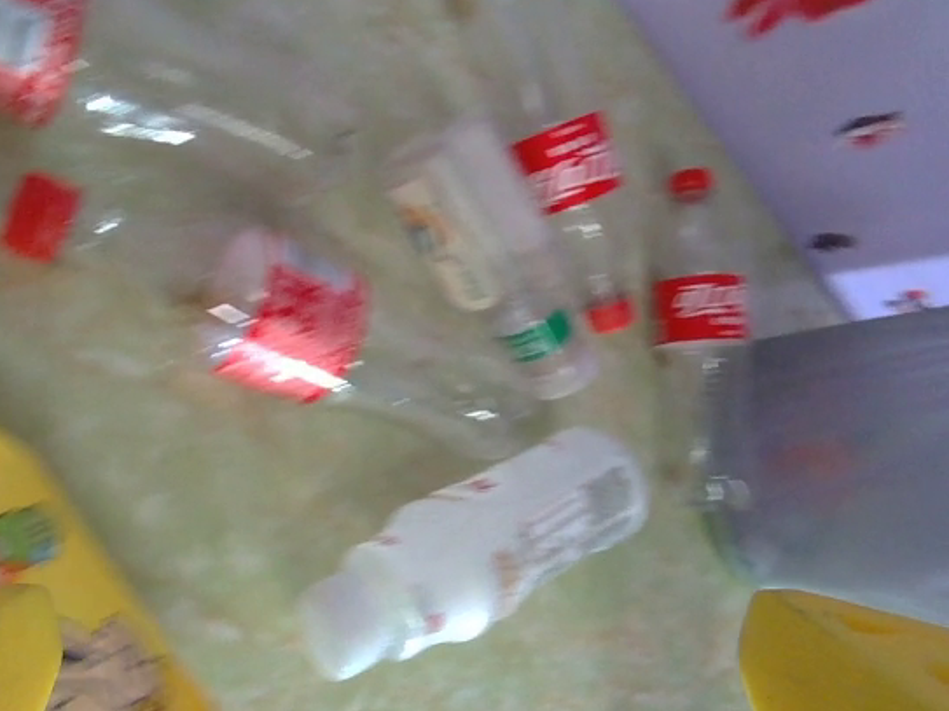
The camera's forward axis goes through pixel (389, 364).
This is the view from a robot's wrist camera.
> Along the camera axes (x forward, y left, z up), how far is the white-labelled plastic bottle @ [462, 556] from the camera in each direction? Give signed values in m.
(0.300, -0.032, -0.084)
